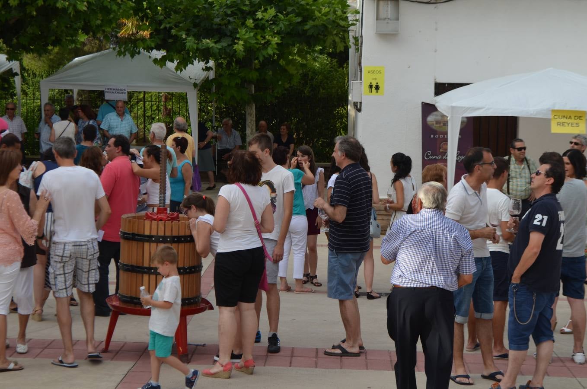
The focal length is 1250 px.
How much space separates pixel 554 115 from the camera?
16.3 m

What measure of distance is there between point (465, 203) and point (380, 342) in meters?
2.43

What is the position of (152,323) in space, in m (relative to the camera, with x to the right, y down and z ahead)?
(-1.03, 0.94, 9.14)

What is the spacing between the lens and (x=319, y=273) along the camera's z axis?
1702cm

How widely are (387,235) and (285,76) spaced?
19.1 meters

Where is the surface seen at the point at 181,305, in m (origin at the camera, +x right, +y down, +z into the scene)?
(-0.91, 0.90, 10.19)

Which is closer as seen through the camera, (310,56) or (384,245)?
(384,245)

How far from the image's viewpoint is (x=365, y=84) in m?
21.2

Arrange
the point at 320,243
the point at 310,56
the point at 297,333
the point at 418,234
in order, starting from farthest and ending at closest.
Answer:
the point at 310,56, the point at 320,243, the point at 297,333, the point at 418,234

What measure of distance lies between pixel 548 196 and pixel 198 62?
64.9ft

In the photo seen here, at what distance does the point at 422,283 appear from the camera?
7.99m

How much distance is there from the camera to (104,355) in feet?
35.3

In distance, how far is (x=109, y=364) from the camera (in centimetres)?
1037

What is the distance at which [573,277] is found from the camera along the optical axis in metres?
11.1

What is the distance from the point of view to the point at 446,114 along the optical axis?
17887mm

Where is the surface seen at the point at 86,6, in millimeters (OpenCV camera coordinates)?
(-3898, -3540, 23607)

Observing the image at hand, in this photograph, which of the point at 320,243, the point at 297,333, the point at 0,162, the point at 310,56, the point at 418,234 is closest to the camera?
the point at 418,234

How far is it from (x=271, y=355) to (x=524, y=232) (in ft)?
9.28

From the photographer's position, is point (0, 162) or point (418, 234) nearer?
point (418, 234)

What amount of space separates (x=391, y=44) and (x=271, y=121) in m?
12.9

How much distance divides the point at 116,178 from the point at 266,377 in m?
3.28

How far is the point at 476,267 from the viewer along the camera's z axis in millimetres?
9983

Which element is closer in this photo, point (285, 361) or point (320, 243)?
point (285, 361)
